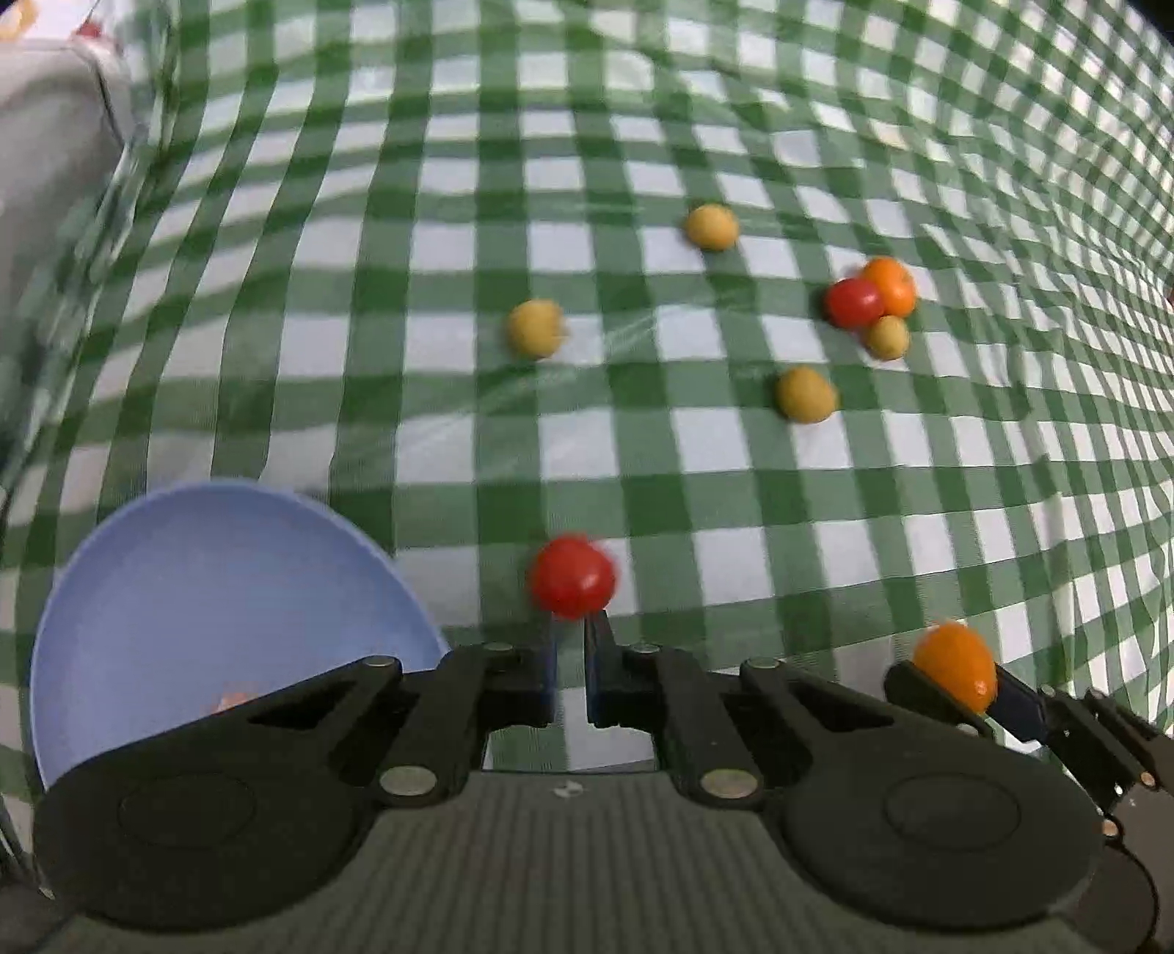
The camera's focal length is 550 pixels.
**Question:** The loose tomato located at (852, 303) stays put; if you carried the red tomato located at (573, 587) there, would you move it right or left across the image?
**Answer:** right

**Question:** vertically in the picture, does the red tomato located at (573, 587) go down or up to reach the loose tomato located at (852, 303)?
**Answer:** up

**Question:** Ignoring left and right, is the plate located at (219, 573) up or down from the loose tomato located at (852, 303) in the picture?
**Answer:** down

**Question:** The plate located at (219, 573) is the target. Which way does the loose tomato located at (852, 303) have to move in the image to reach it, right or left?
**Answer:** left

